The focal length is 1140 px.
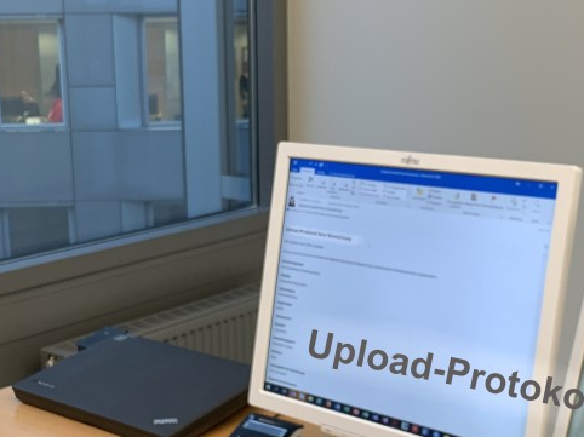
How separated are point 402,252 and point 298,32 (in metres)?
1.78

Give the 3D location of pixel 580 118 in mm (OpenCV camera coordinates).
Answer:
(632, -218, 2581)

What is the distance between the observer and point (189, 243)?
295 centimetres

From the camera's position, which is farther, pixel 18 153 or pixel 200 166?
pixel 200 166

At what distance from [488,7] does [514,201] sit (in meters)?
1.41

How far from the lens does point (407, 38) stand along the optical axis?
286cm

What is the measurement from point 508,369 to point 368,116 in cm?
168

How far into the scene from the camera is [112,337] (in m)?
2.12

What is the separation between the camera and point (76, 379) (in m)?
1.84

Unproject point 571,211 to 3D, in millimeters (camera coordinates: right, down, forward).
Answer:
(318, -7, 1337)

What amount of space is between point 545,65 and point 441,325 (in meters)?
1.33

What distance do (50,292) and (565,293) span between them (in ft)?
5.02

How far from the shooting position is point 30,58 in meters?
2.61

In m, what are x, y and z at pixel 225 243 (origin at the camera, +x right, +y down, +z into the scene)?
(-0.18, 0.07, 3.05)

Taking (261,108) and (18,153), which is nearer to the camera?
(18,153)

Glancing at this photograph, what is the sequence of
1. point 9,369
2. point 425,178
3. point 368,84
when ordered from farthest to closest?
1. point 368,84
2. point 9,369
3. point 425,178

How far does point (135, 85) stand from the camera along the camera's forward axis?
2881 mm

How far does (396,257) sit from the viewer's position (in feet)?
4.82

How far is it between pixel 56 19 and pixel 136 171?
1.48 feet

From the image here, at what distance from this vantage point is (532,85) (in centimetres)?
265

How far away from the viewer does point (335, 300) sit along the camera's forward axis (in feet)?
4.99

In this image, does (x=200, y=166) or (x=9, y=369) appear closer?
(x=9, y=369)

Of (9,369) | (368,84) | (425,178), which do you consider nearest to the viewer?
(425,178)
